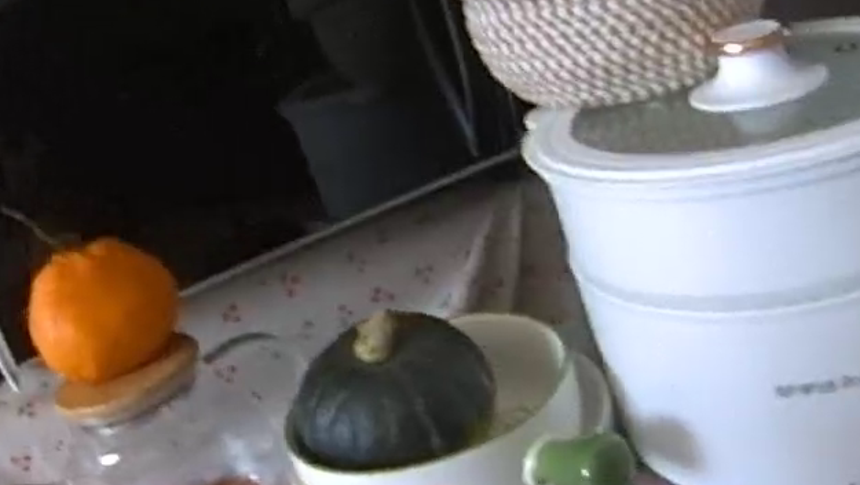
The gripper's maximum opening is 60mm. Is the squash narrow enough to go between the fingers?
=> No.
the spot where the squash at <435, 445> is: what camera-relative move (left/right, up/down, forward/back) gets the microwave at <200, 72> there? I need it in millimeters. A rough figure will do.
=> 135 right, 222 down, 143 back
Going by the photo, to move the squash to where the white pot at <767, 324> is, would you go right or left?
=> right
which way does the white pot at <767, 324> move in the image to get to the microwave at <200, 72>, up or down?
=> up
If the gripper picked up the white pot at <767, 324>, would it bring it closer to the camera or farther from the camera to place it at the microwave at <200, 72>?
=> farther
